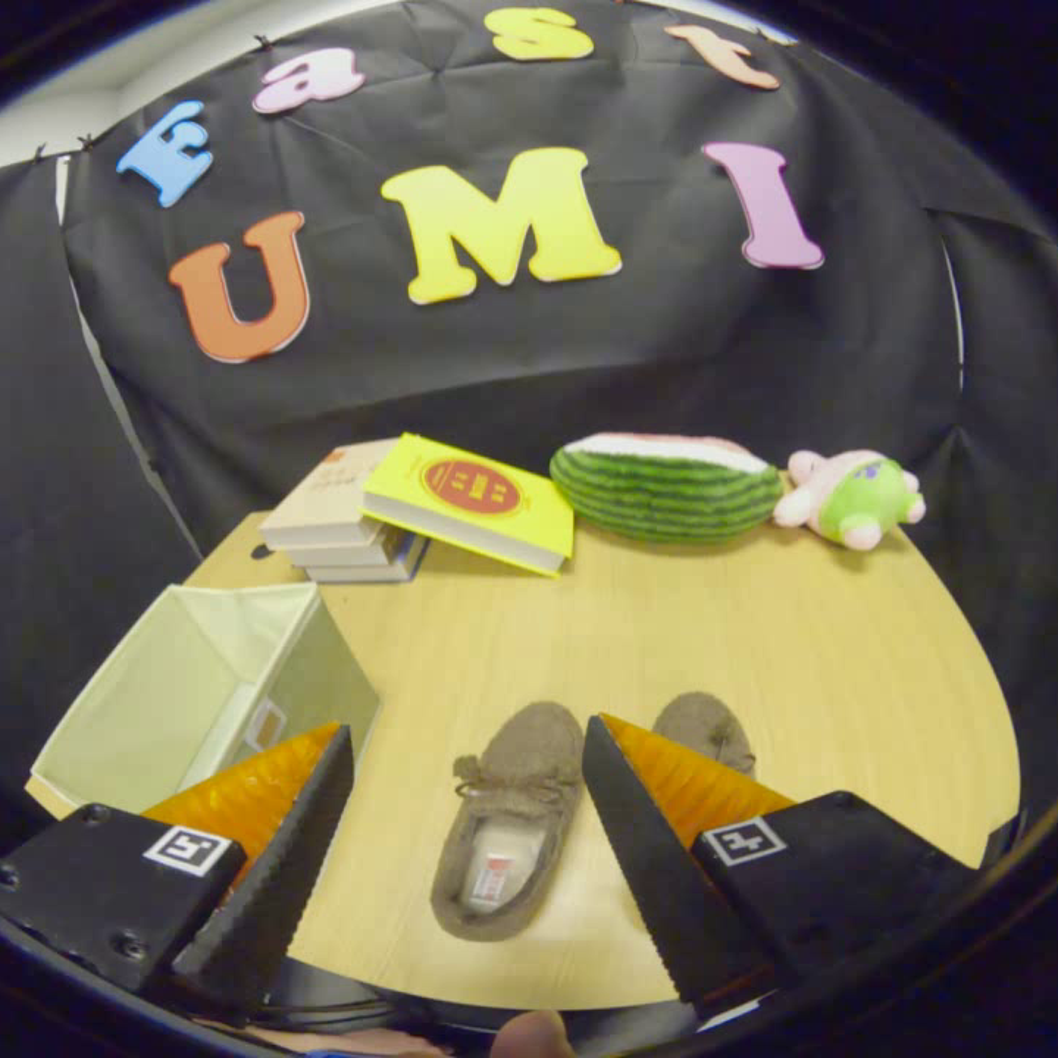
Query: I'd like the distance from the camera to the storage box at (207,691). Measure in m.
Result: 0.451 m
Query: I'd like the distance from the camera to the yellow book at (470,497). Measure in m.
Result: 0.607 m
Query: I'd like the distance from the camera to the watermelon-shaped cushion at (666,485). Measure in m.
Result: 0.521 m
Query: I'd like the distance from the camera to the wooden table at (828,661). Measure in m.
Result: 0.358 m
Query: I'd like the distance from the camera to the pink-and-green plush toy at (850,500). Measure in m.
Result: 0.441 m
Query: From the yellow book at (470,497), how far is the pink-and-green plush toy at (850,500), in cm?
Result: 48.6 cm
